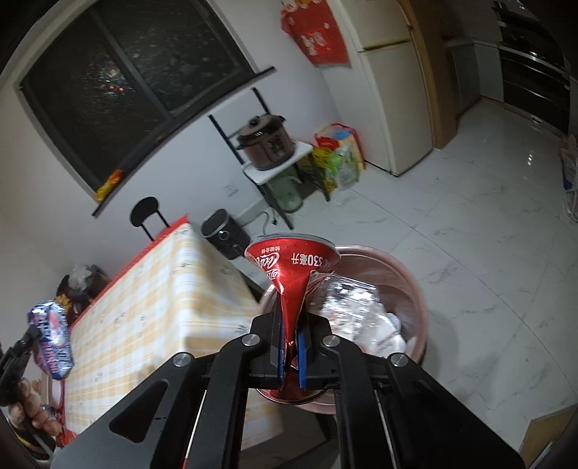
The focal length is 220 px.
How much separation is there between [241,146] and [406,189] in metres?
1.039

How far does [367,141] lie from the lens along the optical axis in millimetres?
1366

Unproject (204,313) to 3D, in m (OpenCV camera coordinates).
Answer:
(-0.142, 0.127, 0.347)

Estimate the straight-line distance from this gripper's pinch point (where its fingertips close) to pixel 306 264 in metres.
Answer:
0.045

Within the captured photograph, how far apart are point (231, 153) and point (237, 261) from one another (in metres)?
0.760

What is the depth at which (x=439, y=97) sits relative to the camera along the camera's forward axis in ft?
3.342

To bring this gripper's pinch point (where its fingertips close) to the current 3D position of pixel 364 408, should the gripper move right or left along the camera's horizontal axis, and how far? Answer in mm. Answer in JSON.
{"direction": "right", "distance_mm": 19}

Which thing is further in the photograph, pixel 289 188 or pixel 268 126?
pixel 289 188

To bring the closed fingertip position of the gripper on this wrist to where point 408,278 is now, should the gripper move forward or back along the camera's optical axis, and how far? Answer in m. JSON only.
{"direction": "forward", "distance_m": 0.146}

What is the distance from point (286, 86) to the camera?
1286 mm

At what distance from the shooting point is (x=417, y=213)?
1123mm

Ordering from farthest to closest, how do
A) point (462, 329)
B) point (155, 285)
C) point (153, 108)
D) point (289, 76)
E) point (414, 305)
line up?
point (289, 76) → point (153, 108) → point (462, 329) → point (155, 285) → point (414, 305)

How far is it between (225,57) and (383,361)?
5.741ft

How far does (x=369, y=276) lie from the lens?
1.180 ft

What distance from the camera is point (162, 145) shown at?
1166 millimetres

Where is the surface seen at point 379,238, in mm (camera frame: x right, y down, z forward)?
(504, -4, 1148)

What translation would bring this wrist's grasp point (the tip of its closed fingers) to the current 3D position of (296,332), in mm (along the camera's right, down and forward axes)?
(2, 0, -48)

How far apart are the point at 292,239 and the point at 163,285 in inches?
19.32

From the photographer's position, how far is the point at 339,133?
56.81 inches

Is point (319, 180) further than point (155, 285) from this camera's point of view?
Yes

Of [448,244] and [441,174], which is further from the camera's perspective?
[441,174]

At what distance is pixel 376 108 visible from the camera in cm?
102.9

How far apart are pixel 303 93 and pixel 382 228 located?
1.094m

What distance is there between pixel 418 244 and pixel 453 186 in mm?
524

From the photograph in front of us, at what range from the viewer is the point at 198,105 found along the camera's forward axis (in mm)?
1219

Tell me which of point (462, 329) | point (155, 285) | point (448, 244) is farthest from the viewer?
point (448, 244)

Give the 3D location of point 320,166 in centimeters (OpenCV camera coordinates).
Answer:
(21.8, -48.5, 142.3)
